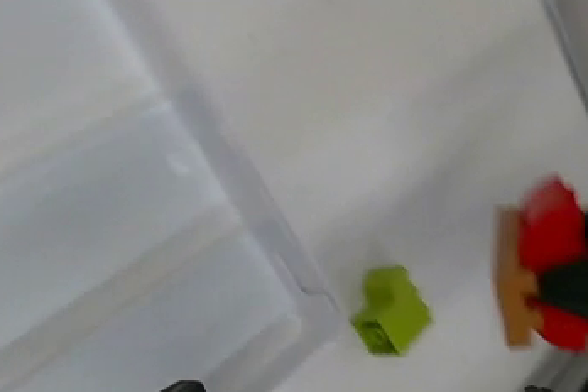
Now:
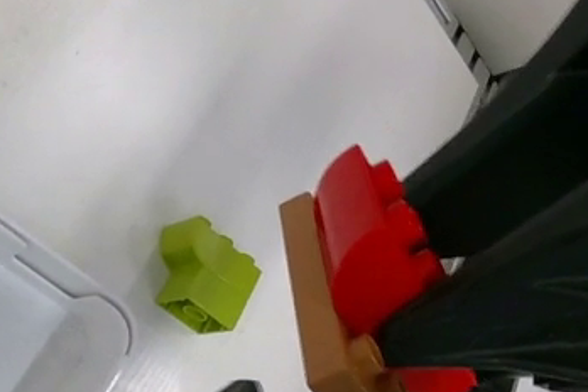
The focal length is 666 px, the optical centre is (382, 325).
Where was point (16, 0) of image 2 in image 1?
[325, 95]
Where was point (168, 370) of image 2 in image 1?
[343, 374]
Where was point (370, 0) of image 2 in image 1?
[561, 152]
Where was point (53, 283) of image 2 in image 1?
[294, 279]
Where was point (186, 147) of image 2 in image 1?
[401, 219]
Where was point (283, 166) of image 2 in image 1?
[464, 254]
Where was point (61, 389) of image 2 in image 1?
[273, 357]
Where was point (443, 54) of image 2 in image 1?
out of view
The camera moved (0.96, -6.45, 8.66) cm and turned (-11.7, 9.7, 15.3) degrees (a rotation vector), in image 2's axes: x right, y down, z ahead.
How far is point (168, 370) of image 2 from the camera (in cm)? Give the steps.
Match in image 1: (343, 374)
Lens distortion: small
Without the rotation = (343, 374) rotated by (11.7, -9.7, -15.3) degrees = (225, 263)
Shift in y = 263 - 370 = -107 px
Pixels from centre = 263 - 325 = -62 px
Depth = (focal length · move down - pixels from centre · move ahead) / shift = (666 · (-6.45) - (-62) · 8.66) / (-107) = (-4295.7 - (-536.92)) / (-107) = -3758.78 / (-107) = 35.1 cm
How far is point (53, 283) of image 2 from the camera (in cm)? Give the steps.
Match in image 1: (294, 279)
Lens distortion: small
Without the rotation = (294, 279) rotated by (11.7, -9.7, -15.3) degrees = (143, 178)
Shift in y = 178 - 283 = -105 px
Pixels from centre = 178 - 325 = -147 px
Depth = (focal length · move down - pixels from centre · move ahead) / shift = (666 · (-6.45) - (-147) · 8.66) / (-105) = (-4295.7 - (-1273.02)) / (-105) = -3022.68 / (-105) = 28.8 cm
